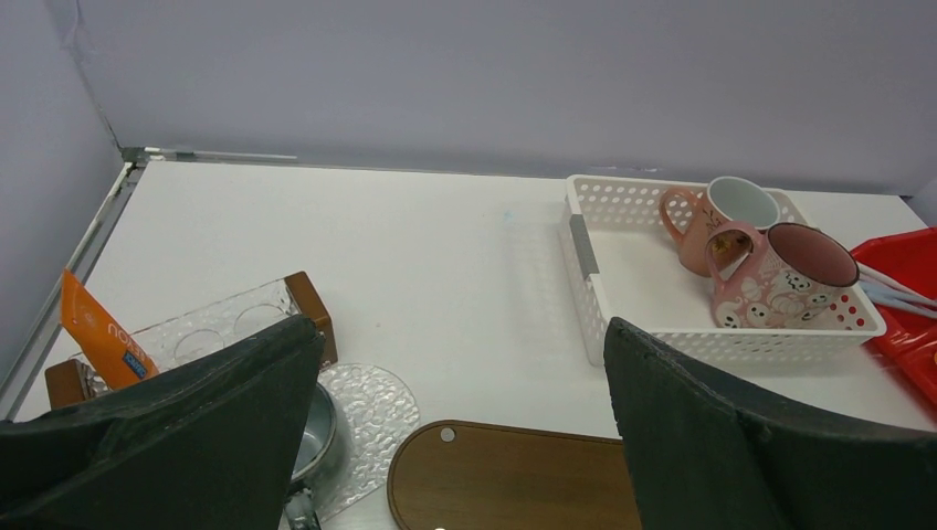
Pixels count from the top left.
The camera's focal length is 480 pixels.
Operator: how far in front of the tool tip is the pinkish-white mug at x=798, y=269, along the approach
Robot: 20.0 centimetres
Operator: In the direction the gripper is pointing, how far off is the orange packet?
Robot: 6.9 centimetres
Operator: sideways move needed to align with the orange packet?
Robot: 23.5 centimetres left
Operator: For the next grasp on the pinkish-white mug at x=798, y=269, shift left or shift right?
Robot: Right
